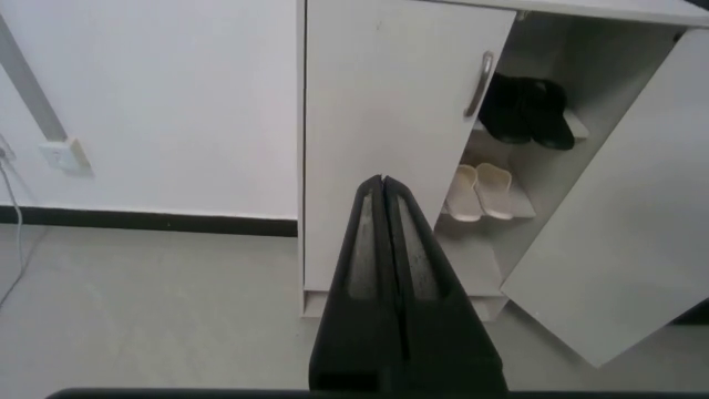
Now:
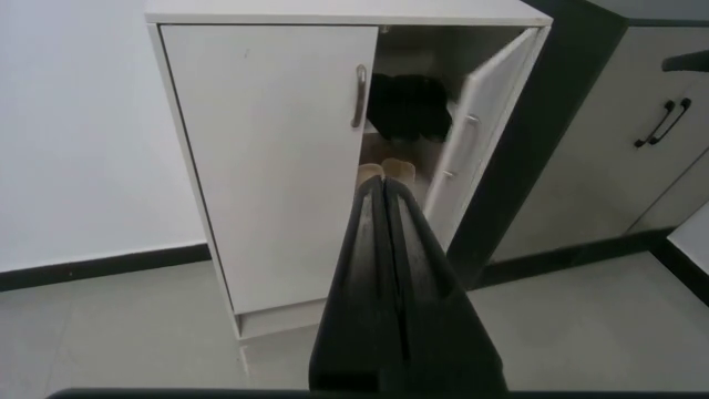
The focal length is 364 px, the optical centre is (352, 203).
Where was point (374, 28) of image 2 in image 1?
[513, 13]
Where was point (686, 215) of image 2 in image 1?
out of view
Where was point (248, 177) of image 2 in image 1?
[351, 153]
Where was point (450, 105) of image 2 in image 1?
[567, 113]
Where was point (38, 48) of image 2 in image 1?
[186, 16]
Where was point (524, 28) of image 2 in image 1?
[685, 29]
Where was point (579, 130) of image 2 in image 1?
out of view
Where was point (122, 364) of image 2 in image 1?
[197, 314]
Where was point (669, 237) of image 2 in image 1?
out of view
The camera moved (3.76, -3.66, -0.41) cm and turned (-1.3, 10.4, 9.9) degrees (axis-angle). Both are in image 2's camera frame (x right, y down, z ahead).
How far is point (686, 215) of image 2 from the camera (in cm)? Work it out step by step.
Same point in image 1: out of view, so can't triangulate
Depth ≈ 109.2 cm
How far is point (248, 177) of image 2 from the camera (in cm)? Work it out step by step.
Same point in image 1: (351, 153)
Lens distortion: small
With the camera's turn undone = (351, 153) rotated by (1.3, -10.4, -9.9) degrees = (275, 150)
Shift in x = 275 - 248 = 27 px
Pixels from centre = 275 - 352 = -77 px
Depth = (focal length × move right - pixels from centre × move ahead) / shift = (364 × 3.76 - (-77) × (-0.41)) / 27 = (1368.64 - 31.57) / 27 = 1337.07 / 27 = 49.5 cm
